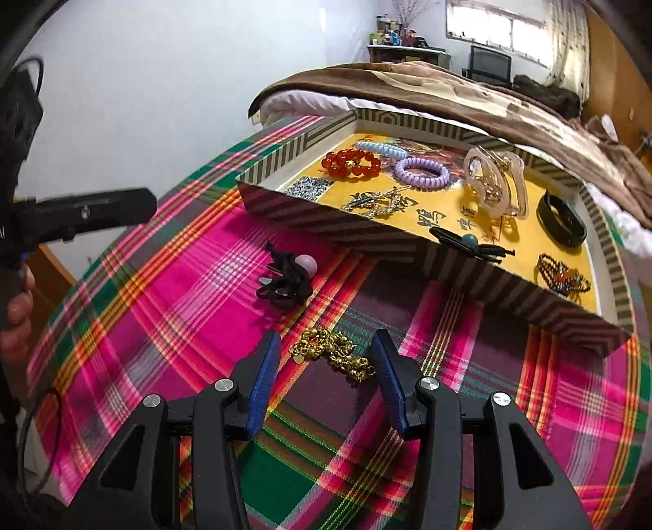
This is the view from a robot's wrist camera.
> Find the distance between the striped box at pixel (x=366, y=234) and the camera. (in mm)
The depth is 147 millimeters.
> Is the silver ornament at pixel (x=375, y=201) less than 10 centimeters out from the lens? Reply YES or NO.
NO
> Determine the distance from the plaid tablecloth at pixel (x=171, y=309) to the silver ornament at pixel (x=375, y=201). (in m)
My estimate is 0.177 meters.
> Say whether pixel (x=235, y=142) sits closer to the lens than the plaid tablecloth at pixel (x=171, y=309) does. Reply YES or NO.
NO
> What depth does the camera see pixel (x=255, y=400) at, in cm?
Estimated at 7.3 centimeters.
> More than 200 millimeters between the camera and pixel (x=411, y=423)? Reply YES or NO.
NO
